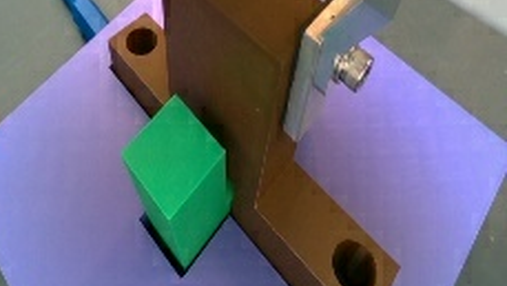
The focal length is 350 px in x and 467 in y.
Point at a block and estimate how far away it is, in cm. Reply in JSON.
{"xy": [178, 169], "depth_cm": 13.7}
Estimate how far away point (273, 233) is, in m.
0.171
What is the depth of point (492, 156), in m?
0.193
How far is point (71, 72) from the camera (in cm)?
22.4
